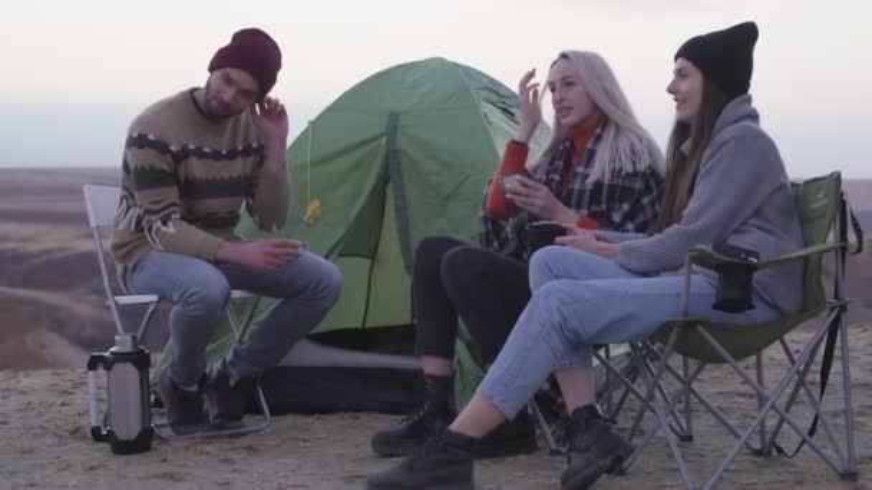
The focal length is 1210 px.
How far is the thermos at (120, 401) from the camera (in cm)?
380.3
